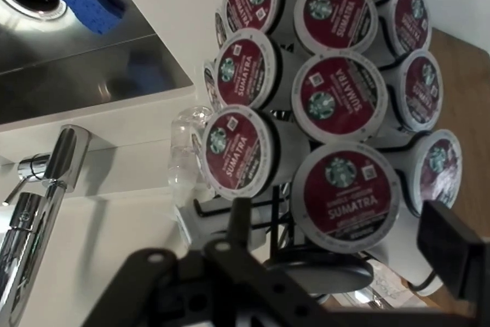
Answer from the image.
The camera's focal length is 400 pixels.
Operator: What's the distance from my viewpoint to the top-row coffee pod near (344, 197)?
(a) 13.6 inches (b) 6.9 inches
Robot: b
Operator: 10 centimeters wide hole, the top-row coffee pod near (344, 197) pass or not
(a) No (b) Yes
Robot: b
